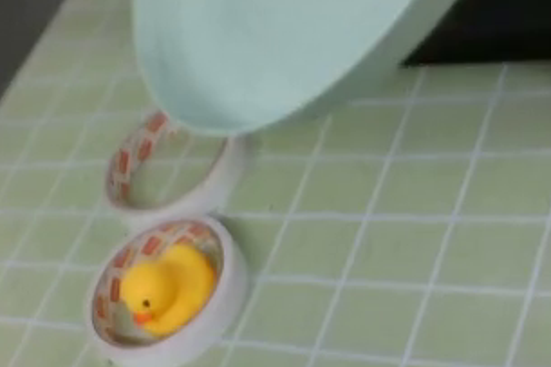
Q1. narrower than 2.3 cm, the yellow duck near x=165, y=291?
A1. Nope.

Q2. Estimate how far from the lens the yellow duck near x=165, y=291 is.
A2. Roughly 55.7 cm.

